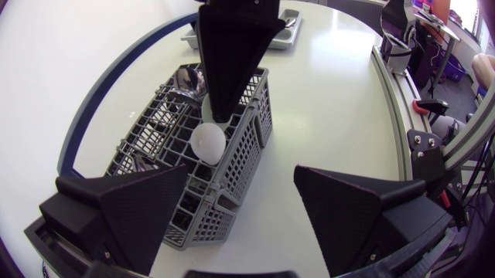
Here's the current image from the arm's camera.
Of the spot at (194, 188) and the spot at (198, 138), the spot at (198, 138) is higher.
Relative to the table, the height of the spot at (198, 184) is five inches.
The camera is ten inches above the table.
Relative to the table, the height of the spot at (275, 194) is zero inches.
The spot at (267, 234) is zero inches above the table.
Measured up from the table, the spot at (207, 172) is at four inches.
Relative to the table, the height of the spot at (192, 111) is five inches.
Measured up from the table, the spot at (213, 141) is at six inches.
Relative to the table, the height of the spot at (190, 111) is five inches.
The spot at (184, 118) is five inches above the table.
